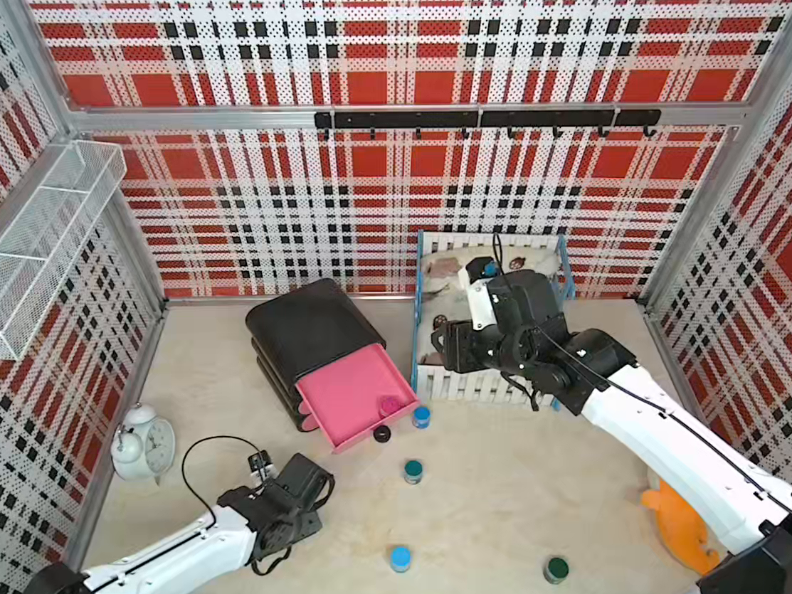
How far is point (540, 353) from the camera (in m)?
0.570
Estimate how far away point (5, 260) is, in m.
0.733
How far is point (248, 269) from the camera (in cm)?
125.0
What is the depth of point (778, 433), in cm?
88.2
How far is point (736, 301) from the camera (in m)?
0.981
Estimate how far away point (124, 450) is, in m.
0.852
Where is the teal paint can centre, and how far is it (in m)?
(413, 470), 0.941 m
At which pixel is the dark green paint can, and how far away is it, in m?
(555, 571), 0.814 m
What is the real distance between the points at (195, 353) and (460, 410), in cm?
59.3
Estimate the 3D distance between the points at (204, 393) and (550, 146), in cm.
83.8
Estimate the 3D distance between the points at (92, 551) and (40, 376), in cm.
30.4
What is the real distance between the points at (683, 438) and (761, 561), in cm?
10.9
